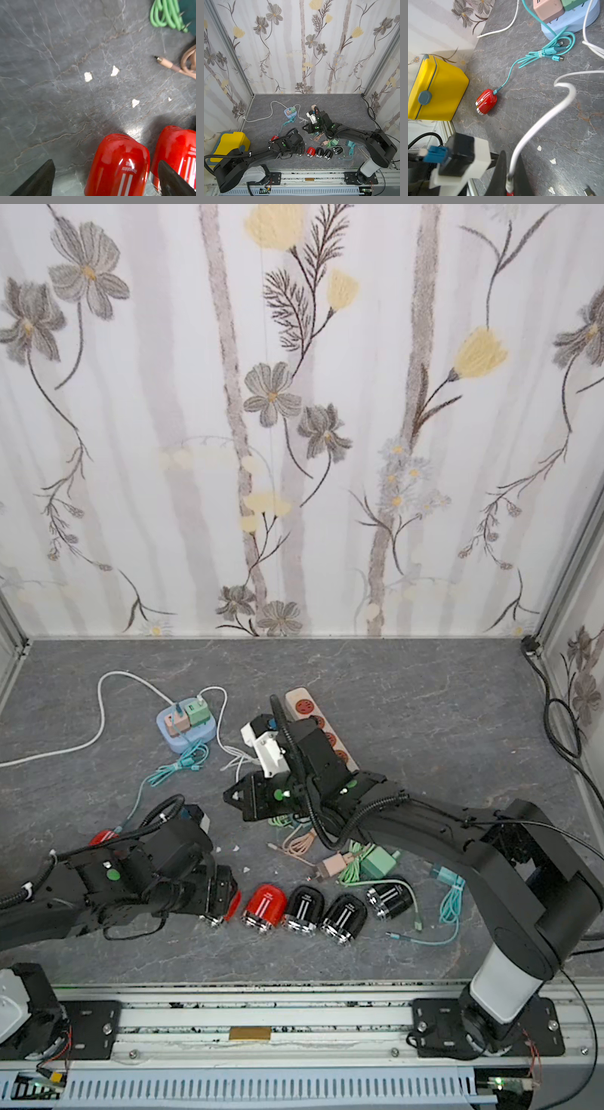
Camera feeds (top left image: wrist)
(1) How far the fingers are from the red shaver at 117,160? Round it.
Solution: 1 cm
